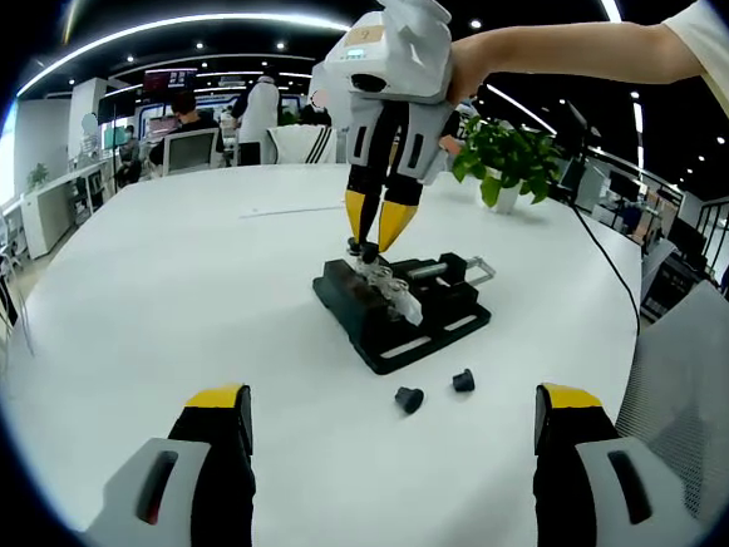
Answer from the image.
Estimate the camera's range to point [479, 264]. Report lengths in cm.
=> 32.7 centimeters.
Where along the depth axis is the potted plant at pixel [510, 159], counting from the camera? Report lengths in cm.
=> 62.7 centimeters.
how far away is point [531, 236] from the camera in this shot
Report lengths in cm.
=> 58.6 centimeters.
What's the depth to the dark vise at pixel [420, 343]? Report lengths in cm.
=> 23.0 centimeters.
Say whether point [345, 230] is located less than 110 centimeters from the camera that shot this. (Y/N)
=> Y.
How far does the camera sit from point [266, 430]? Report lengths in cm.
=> 14.3 centimeters.
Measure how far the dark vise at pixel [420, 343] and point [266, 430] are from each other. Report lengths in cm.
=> 15.0 centimeters.
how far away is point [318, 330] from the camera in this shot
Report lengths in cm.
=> 23.4 centimeters.
